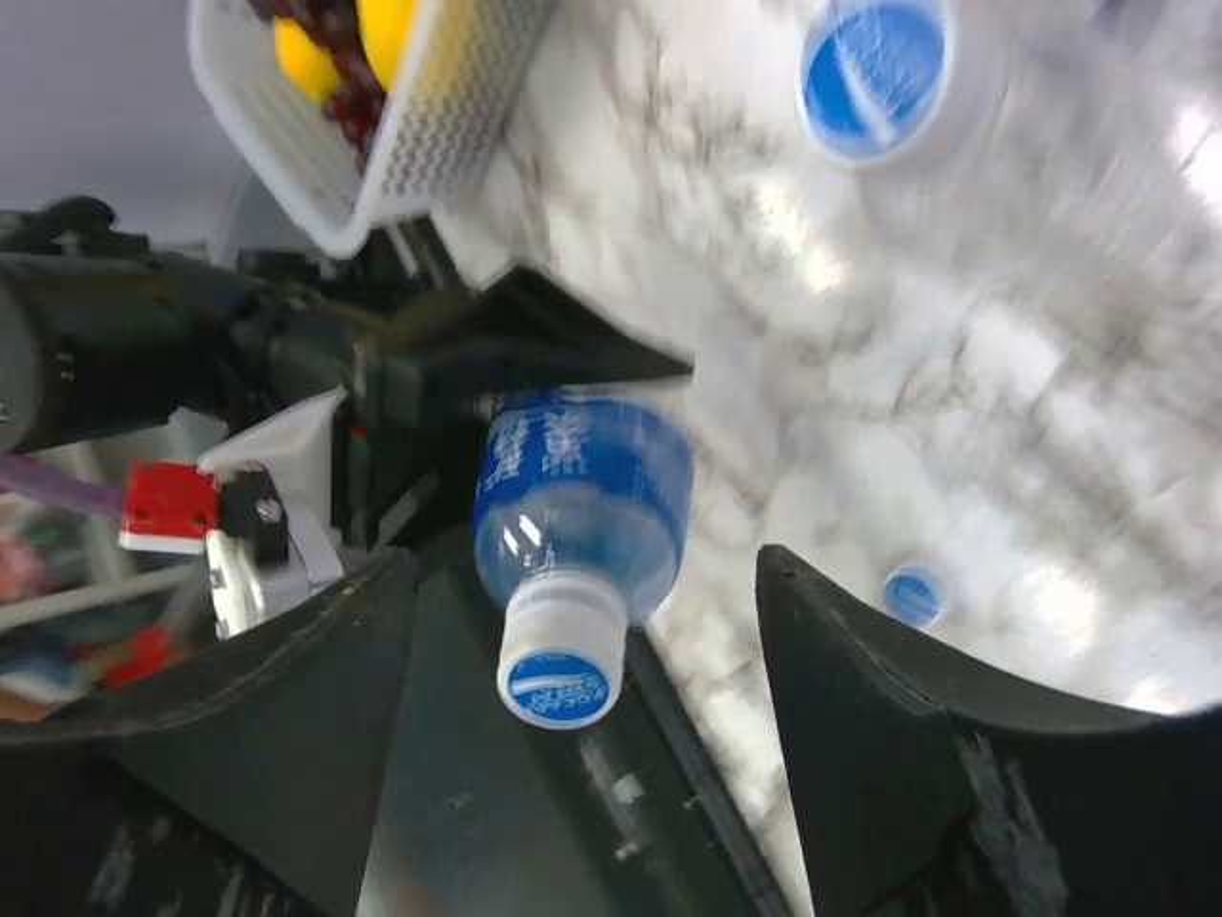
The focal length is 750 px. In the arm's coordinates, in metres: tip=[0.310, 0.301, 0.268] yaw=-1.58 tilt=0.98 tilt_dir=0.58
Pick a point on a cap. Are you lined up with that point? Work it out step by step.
Cap: at (566, 616)
Going straight down, the gripper lands at: (949, 456)
Offset right in the image ~ -0.017 m
Offset up in the image ~ -0.017 m
Image right, in the arm's axes = (cos(yaw), sin(yaw)) = (cos(-1.58), sin(-1.58)) = (-0.009, -1.000)
Image up, in the arm's axes = (-sin(yaw), cos(yaw)) = (1.000, -0.009)
Move = offset right * image right + offset up * image up = -0.017 * (-0.009, -1.000) + (-0.017) * (1.000, -0.009) = (-0.017, 0.017) m
Target = tip + move = (0.310, 0.301) + (-0.017, 0.017) = (0.293, 0.318) m
Distance to move = sqrt((-0.017)**2 + 0.017**2) = 0.024 m
Lined up (within 0.02 m)? 0.024 >= 0.02, so no
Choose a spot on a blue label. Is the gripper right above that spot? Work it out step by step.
Blue label: at (871, 77)
Going straight down, the gripper lands at: (949, 456)
Offset right in the image ~ 0.044 m (measured in the arm's xy plane; from this camera angle, the point appears left of the landing spot)
Offset up in the image ~ 0.089 m
Image right, in the arm's axes = (cos(yaw), sin(yaw)) = (cos(-1.58), sin(-1.58)) = (-0.009, -1.000)
Image up, in the arm's axes = (-sin(yaw), cos(yaw)) = (1.000, -0.009)
Move = offset right * image right + offset up * image up = 0.044 * (-0.009, -1.000) + 0.089 * (1.000, -0.009) = (0.089, -0.045) m
Target = tip + move = (0.310, 0.301) + (0.089, -0.045) = (0.399, 0.256) m
Distance to move = sqrt(0.089**2 + (-0.045)**2) = 0.100 m
Lined up (within 0.02 m)? 0.100 >= 0.02, so no
